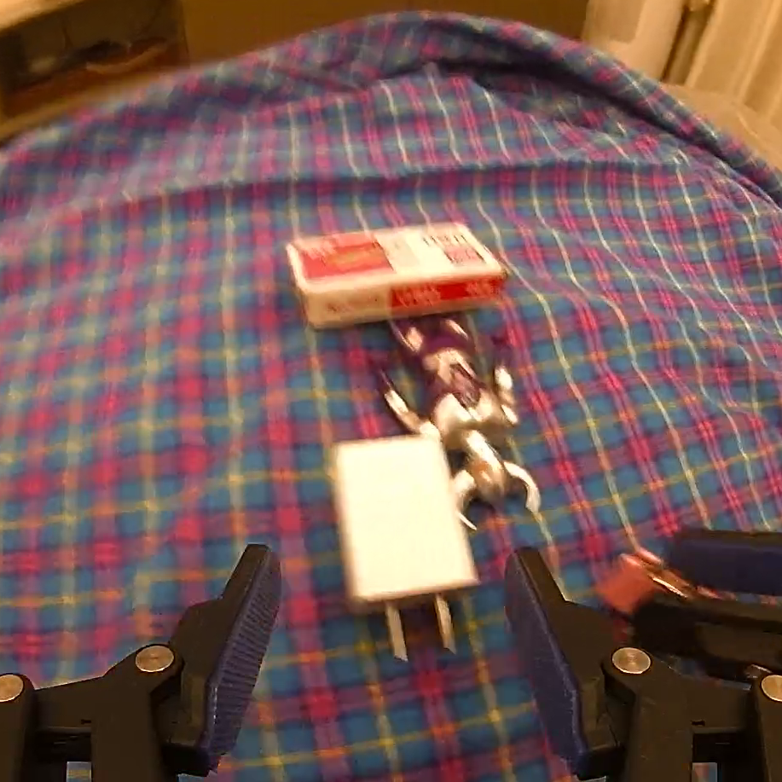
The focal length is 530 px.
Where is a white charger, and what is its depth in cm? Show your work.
Position in the image: (406, 547)
Endpoints: (342, 555), (467, 538)
Size in pixels = √((467 - 342)² + (555 - 538)²) = 126 px
Physical size ≈ 3.1 cm
Distance = focal length · physical size / size in pixels = 530 · 3.1 / 126 = 13.0 cm
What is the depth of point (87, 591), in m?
0.130
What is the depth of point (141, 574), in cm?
13.4
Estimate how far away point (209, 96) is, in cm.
25.7
